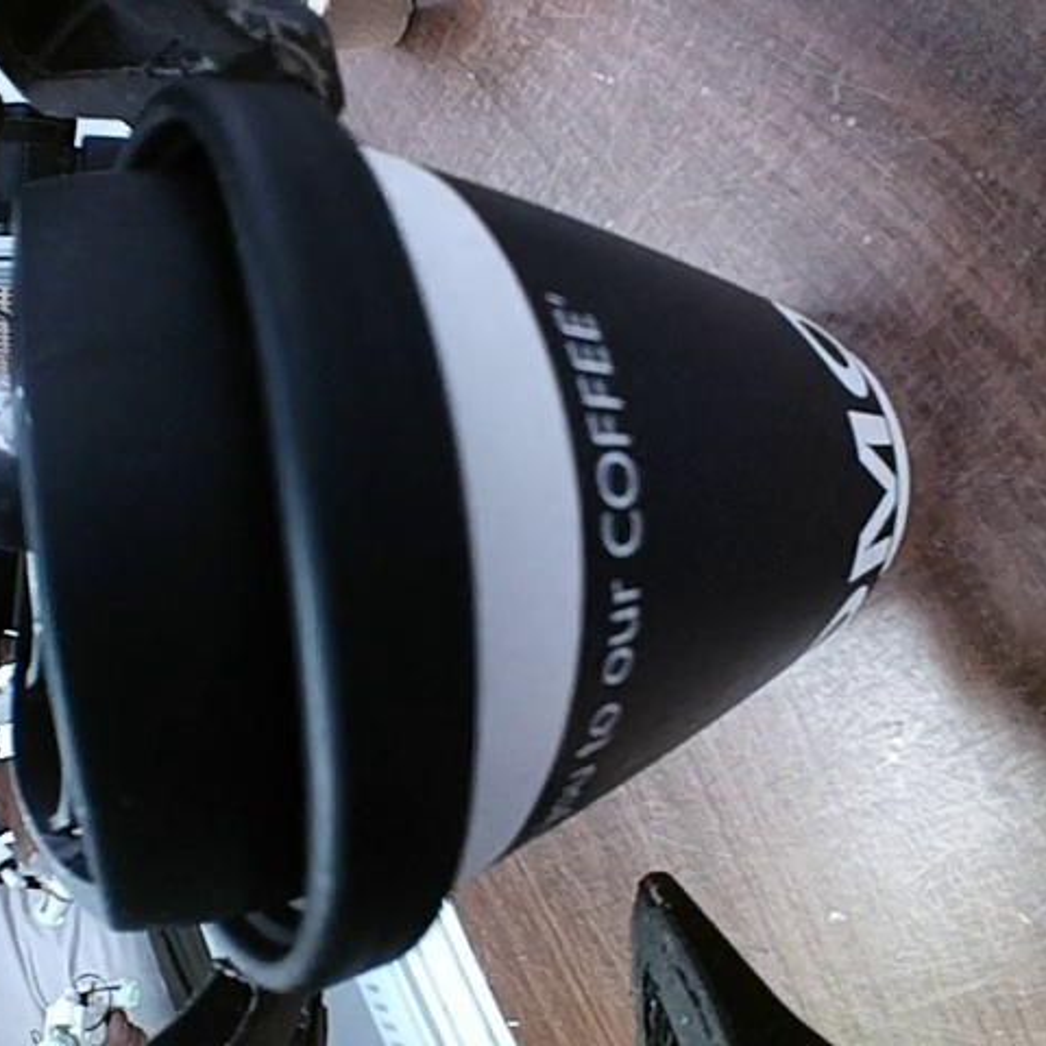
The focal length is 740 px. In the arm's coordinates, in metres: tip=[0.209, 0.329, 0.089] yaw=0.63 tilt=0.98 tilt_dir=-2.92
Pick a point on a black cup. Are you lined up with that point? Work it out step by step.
Black cup: pixel (436, 495)
Spot straight below the gripper: (781, 760)
Error right in the image ~ 0.039 m (measured parallel to the ground, though from here the point appears left of the landing spot)
Error up in the image ~ 0.059 m
Image right, in the arm's axes = (cos(yaw), sin(yaw)) = (cos(0.63), sin(0.63)) = (0.808, 0.589)
Image up, in the arm's axes = (-sin(yaw), cos(yaw)) = (-0.589, 0.808)
Move = error right * image right + error up * image up = 0.039 * (0.808, 0.589) + 0.059 * (-0.589, 0.808) = (-0.003, 0.071) m
New position = tip + move = (0.209, 0.329) + (-0.003, 0.071) = (0.206, 0.400) m
Distance to move = sqrt((-0.003)**2 + 0.071**2) = 0.071 m
Lined up (within 0.02 m)? 0.071 >= 0.02, so no
